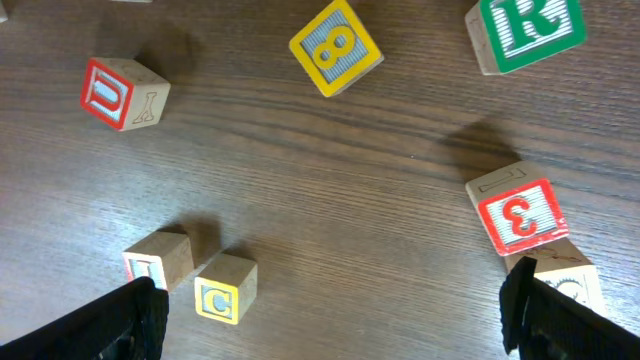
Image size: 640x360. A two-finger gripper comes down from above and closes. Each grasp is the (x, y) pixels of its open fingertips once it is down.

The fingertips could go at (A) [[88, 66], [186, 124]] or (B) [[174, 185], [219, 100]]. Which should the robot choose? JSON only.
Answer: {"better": "A", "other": "misses"}

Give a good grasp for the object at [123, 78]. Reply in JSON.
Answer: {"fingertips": [[116, 138], [160, 41]]}

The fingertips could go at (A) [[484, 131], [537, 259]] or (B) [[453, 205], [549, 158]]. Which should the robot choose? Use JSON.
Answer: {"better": "B", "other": "blocked"}

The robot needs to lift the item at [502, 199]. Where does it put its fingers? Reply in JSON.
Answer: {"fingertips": [[453, 217], [565, 181]]}

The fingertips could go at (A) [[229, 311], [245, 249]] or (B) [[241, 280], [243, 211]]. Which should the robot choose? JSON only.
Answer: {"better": "A", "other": "finger_hits_object"}

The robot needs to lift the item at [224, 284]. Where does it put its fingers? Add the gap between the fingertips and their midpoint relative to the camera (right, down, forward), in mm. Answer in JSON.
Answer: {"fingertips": [[232, 230], [262, 329]], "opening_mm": 78, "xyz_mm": [-47, 70, 220]}

